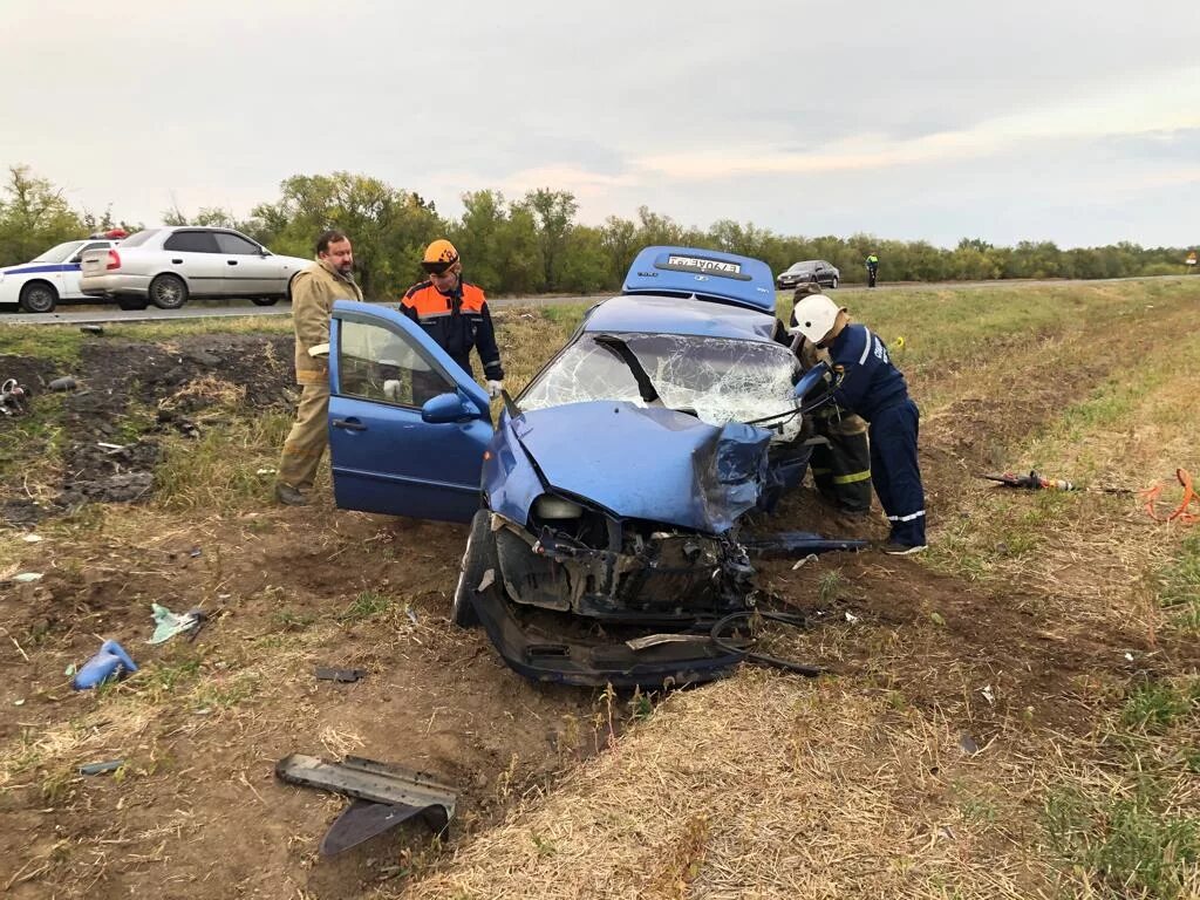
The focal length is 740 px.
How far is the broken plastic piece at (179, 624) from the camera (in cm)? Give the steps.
Endpoints: (151, 616), (205, 616)
Real size ≈ 26.7 cm
Size in the image = 205 - 151 = 54 px
Depth = focal length * real size / size in the image = 740 * 26.7 / 54 = 365.9 cm
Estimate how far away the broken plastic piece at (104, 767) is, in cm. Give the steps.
Endpoints: (79, 770), (123, 764)
Real size ≈ 15.8 cm
Size in the image = sqrt((123 - 79)^2 + (770 - 764)^2) = 44 px
Depth = focal length * real size / size in the image = 740 * 15.8 / 44 = 265.7 cm
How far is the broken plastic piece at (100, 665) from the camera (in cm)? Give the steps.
Endpoints: (121, 645), (76, 690)
Real size ≈ 27.8 cm
Size in the image = sqrt((121 - 76)^2 + (690 - 645)^2) = 64 px
Depth = focal length * real size / size in the image = 740 * 27.8 / 64 = 321.4 cm
